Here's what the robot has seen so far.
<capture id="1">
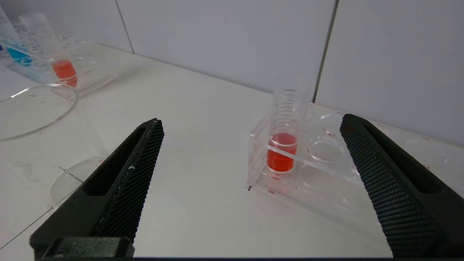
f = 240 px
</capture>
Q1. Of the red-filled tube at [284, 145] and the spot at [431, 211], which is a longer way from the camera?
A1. the red-filled tube at [284, 145]

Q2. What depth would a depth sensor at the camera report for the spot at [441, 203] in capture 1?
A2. ~0.070m

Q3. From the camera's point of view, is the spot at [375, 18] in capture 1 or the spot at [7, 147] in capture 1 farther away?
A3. the spot at [375, 18] in capture 1

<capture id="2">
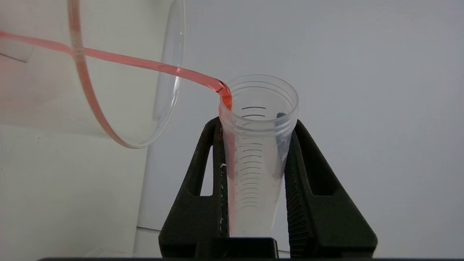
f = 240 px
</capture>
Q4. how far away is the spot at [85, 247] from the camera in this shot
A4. ~0.228m

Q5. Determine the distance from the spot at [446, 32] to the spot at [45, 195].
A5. ~0.512m

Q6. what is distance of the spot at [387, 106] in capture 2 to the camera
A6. ~0.338m

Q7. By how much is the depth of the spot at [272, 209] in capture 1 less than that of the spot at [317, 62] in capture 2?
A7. 0.111m

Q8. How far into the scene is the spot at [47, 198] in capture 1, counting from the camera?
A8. ~0.235m

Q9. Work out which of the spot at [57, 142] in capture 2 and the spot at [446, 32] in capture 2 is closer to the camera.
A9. the spot at [57, 142] in capture 2

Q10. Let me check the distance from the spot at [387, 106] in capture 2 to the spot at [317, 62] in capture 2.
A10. ~0.118m

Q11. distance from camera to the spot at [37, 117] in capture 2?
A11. ~0.159m

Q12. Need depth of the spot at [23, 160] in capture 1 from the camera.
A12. ~0.194m

